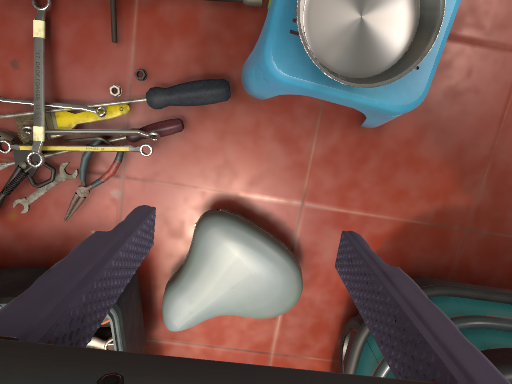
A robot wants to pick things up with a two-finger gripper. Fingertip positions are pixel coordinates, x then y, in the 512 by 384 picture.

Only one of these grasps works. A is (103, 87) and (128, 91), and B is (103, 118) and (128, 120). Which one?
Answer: A

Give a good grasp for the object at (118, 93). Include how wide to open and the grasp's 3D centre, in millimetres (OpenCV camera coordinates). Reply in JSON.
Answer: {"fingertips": [[103, 90], [128, 91]], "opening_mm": 39, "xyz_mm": [-216, -156, 539]}

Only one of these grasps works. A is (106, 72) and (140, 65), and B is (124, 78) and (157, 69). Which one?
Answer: B

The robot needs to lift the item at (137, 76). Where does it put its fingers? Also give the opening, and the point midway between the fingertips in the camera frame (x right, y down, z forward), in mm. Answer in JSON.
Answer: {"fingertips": [[138, 87], [143, 61]], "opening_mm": 40, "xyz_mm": [-176, -180, 534]}

